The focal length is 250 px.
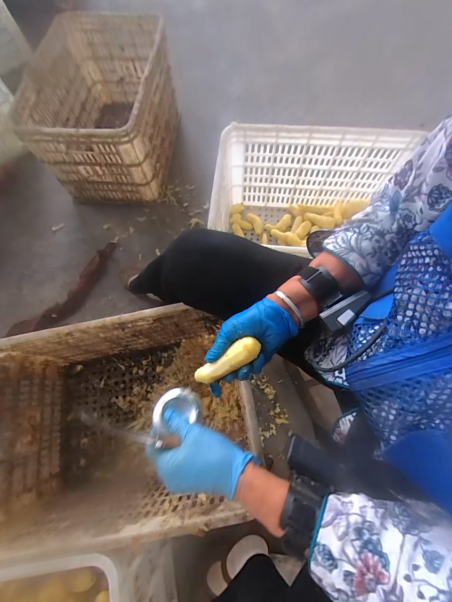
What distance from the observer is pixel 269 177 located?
2.582 feet

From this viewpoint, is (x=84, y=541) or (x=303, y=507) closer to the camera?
(x=303, y=507)

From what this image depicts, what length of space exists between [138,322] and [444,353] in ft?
1.529

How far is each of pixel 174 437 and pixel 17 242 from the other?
975 mm

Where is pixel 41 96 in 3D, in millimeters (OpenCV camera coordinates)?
(-572, -633, 784)

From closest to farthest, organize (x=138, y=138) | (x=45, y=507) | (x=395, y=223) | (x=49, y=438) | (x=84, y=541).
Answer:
(x=395, y=223)
(x=84, y=541)
(x=45, y=507)
(x=49, y=438)
(x=138, y=138)

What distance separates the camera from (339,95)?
115.9 cm

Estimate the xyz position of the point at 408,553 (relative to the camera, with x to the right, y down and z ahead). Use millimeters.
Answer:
(154, 214, 216)

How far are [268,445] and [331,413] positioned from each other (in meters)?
0.186

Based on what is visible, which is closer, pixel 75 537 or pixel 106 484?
pixel 75 537

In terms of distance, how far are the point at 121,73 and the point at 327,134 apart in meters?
0.863

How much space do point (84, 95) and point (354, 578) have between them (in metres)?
1.454

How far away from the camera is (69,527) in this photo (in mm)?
442

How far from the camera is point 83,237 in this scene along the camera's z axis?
89.7cm

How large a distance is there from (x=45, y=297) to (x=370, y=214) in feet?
3.046

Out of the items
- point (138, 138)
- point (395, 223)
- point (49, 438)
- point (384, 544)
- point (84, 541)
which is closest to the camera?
point (384, 544)

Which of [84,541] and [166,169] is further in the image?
[166,169]

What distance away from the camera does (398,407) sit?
0.234m

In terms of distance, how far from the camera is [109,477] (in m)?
0.604

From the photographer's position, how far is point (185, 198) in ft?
3.003

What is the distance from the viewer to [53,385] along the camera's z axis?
2.253 ft

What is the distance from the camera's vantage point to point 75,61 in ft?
2.946

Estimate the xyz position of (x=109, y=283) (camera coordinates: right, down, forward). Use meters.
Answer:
(-0.379, -0.056, 0.829)
